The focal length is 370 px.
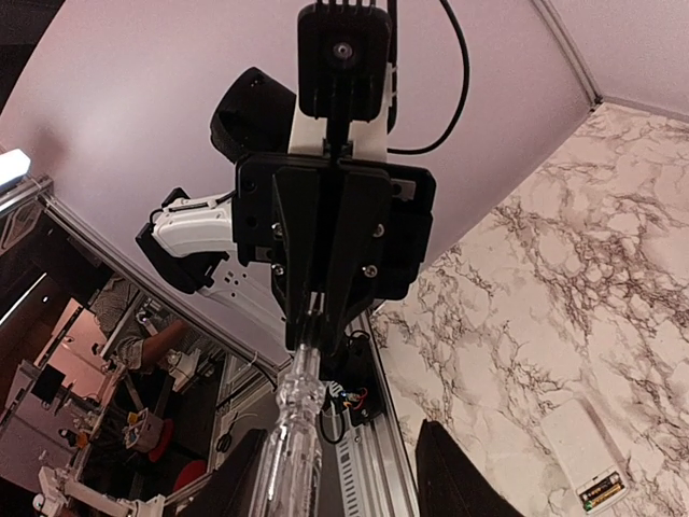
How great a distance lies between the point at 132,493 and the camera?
245.3 cm

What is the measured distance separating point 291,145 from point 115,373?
12.819 ft

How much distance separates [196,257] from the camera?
0.481m

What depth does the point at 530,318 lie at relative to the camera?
477 mm

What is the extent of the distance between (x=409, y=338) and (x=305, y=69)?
57.0 cm

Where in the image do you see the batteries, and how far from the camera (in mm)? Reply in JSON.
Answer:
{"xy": [601, 490], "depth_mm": 250}

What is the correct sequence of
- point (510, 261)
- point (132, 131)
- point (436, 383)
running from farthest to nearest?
point (132, 131) > point (510, 261) > point (436, 383)

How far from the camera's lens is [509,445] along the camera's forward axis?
1.233 ft

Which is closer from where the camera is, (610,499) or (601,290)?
(610,499)

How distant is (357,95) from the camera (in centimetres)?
14.4

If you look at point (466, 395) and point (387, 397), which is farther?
point (387, 397)

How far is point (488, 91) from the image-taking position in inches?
25.99

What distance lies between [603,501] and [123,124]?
913 mm

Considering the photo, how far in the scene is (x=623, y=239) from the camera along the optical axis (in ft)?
1.365

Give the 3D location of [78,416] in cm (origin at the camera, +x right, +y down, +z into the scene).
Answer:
(-210.3, 130.7, 233.1)

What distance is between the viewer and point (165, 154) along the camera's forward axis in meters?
0.649

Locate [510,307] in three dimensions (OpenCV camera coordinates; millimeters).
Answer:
(264, 78, 516)

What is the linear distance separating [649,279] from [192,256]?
60.5cm
